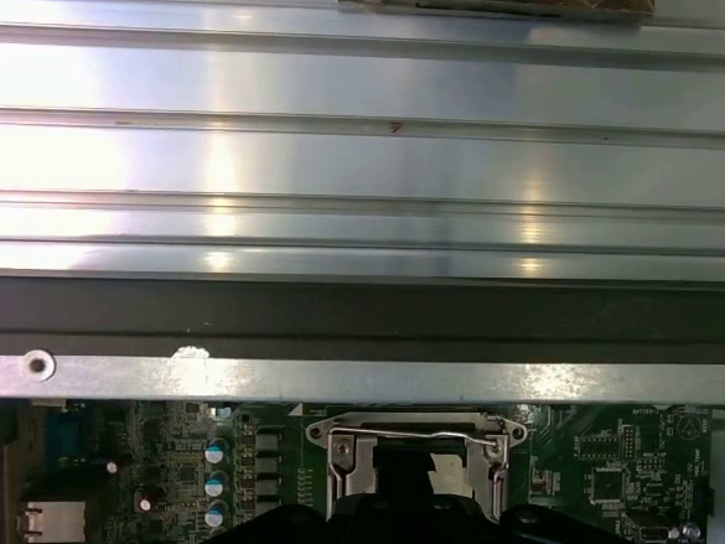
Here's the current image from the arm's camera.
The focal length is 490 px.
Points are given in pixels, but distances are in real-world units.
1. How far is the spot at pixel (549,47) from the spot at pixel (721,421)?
21.6 cm
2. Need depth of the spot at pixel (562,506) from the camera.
23.1 cm
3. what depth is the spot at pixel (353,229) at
25.8 cm
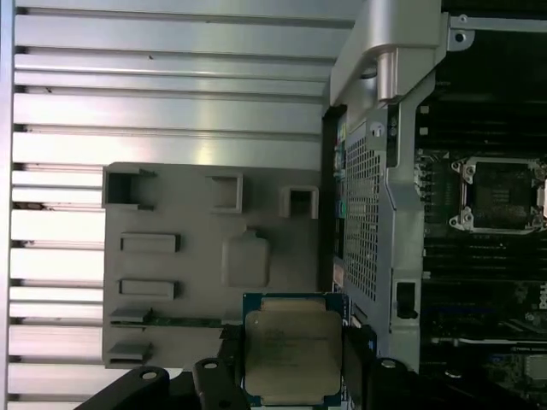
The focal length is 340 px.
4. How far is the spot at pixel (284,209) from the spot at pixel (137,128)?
17.3 cm
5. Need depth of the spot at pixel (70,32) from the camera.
34.1 cm
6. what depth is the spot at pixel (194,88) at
34.5 cm
